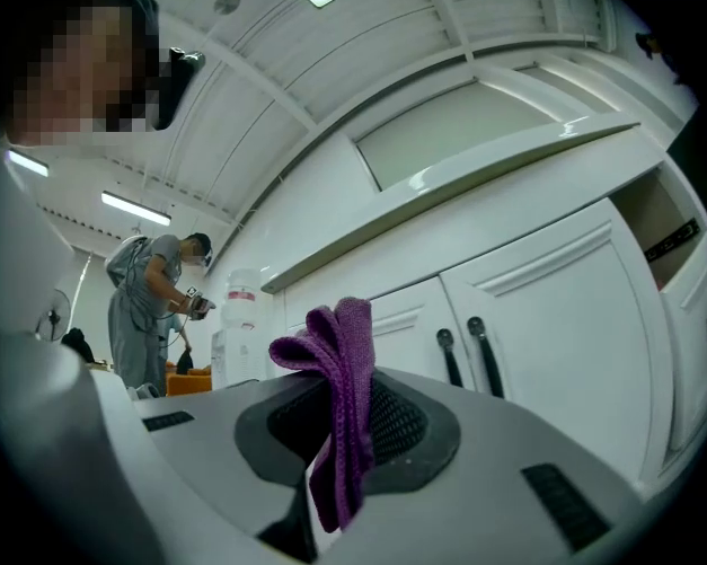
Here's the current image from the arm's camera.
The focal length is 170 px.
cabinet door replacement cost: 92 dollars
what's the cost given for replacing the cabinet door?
92 dollars

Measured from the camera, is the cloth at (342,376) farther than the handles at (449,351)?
no

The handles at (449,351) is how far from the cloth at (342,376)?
0.129 m

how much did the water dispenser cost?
can't tell the water dispenser's cost from a photo.

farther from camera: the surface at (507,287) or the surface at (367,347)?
the surface at (507,287)

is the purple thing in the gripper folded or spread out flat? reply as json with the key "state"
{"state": "folded"}

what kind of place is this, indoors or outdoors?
indoors, in a big white room

